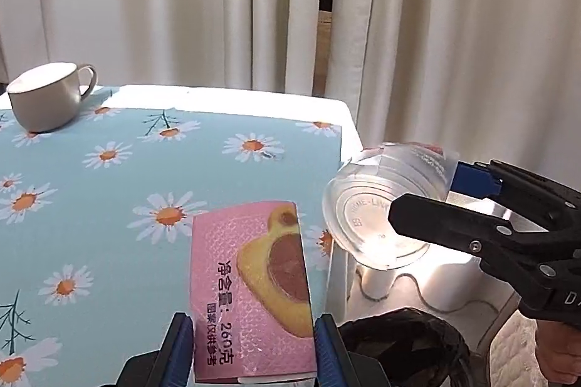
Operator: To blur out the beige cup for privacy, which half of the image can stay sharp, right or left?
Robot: Right.
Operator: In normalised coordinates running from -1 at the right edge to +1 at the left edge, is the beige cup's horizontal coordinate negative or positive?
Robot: Positive.
